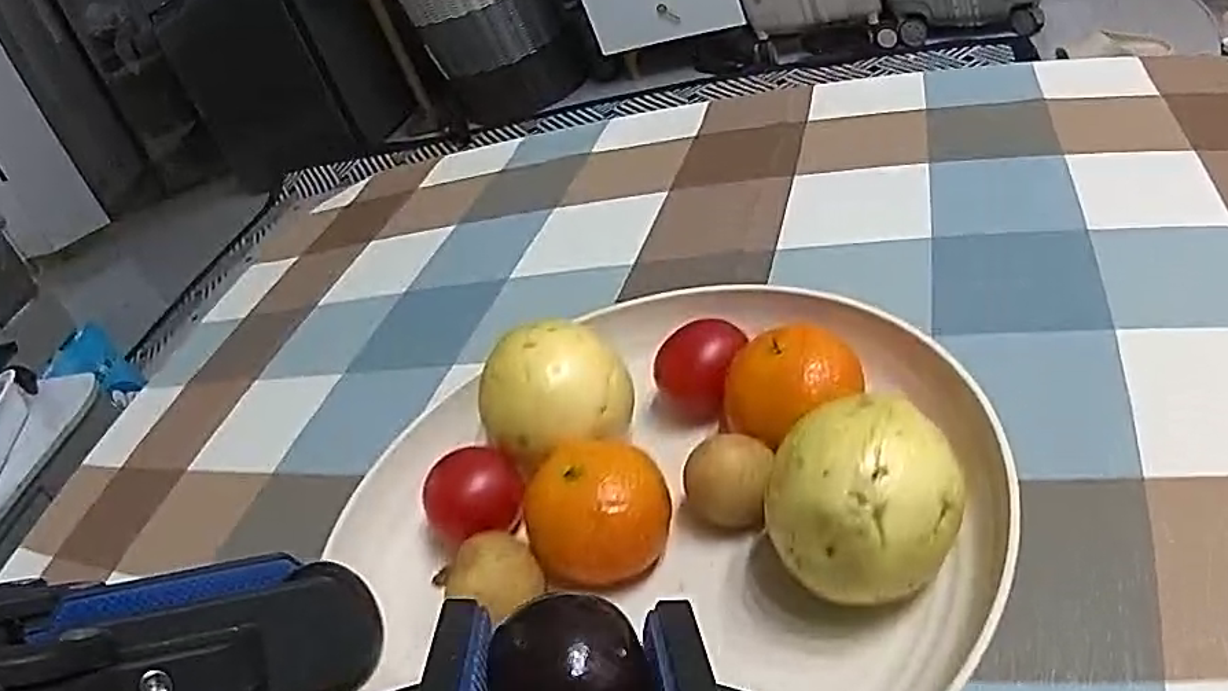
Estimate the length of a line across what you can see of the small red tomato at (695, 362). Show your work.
Real size ~ 3.1 cm
Opposite edges: (677, 408), (713, 319)
Apparent size = sqrt((713 - 677)**2 + (408 - 319)**2) = 96 px
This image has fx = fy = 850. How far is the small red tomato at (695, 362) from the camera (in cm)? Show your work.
Depth = focal length * real size / apparent size = 850 * 3.1 / 96 = 27.4 cm
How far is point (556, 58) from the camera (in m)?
2.029
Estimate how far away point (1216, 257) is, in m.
0.241
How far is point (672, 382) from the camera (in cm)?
26.9
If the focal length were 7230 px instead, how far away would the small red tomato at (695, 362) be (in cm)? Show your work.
Depth = focal length * real size / apparent size = 7230 * 3.1 / 96 = 233.5 cm
